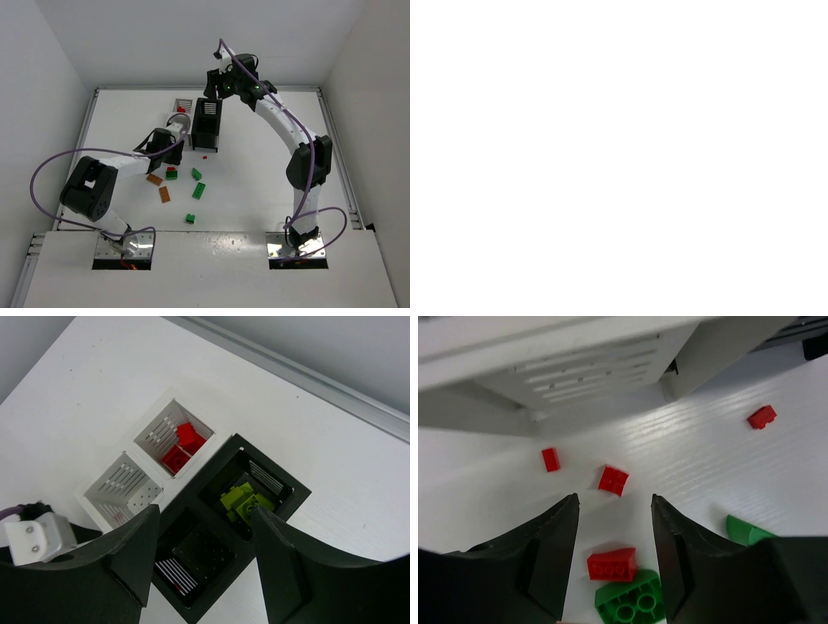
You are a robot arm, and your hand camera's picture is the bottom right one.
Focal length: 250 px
<question>how wide the red lego at (x=612, y=565) is? Roughly is fine.</question>
<answer>Around 2 centimeters, I'd say.</answer>
<question>Estimate depth: the green lego at (x=630, y=602). Roughly is fine.</question>
<answer>Around 17 centimeters.</answer>
<question>real length of the red lego at (x=612, y=565)? Roughly is fine.</question>
<answer>Roughly 3 centimeters.</answer>
